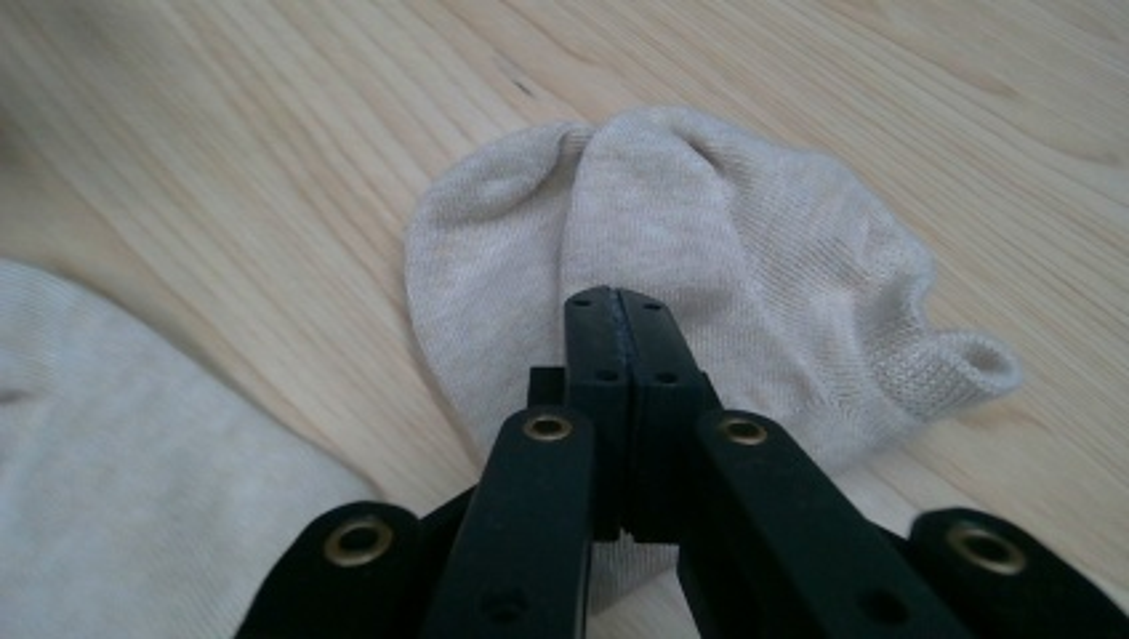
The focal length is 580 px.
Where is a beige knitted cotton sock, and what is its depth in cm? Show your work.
Pixel: (656, 206)
Edges: (409, 270), (922, 298)
Size in the image = √((922 - 409)² + (298 - 270)²) = 514 px
Physical size ≈ 10.4 cm
Distance from the camera = focal length · physical size / size in the image = 580 · 10.4 / 514 = 11.7 cm
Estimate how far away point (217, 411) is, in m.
0.10
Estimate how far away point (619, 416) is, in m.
0.08
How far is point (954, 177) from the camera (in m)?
0.15
